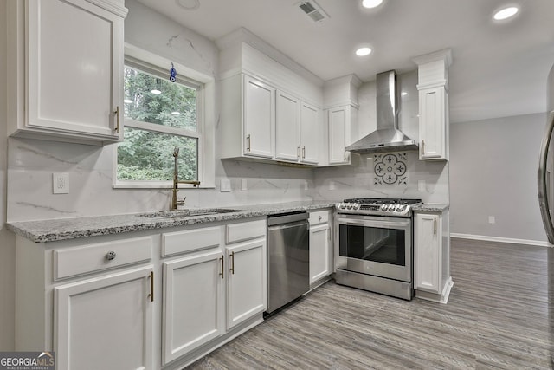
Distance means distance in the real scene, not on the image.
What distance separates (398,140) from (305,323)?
7.25 feet

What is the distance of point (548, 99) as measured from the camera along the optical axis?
196 centimetres

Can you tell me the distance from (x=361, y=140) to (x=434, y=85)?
971 mm

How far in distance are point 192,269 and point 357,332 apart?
55.1 inches

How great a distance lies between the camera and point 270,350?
1970 millimetres

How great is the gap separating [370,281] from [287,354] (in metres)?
1.48

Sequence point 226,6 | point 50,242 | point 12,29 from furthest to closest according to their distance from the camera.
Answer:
1. point 226,6
2. point 12,29
3. point 50,242

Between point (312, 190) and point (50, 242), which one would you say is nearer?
point (50, 242)

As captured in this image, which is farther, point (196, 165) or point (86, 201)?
point (196, 165)

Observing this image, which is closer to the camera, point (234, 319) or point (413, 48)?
point (234, 319)

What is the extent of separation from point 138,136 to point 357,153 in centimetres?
271

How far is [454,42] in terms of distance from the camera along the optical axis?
283 centimetres

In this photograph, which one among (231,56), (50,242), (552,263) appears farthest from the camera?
(231,56)

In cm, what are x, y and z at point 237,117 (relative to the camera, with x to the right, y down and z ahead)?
(-38, -65, 268)

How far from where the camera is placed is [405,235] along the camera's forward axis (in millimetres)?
2832

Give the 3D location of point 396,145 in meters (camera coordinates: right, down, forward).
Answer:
(1.36, -0.45, 3.16)

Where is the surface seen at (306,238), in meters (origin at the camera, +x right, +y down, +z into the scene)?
(0.30, 0.54, 2.82)

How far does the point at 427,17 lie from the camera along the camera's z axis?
2.40 meters

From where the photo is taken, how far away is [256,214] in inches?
87.8

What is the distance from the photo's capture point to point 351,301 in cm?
279

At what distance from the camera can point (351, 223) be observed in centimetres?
315

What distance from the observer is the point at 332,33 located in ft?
8.70

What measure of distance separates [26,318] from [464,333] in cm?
290
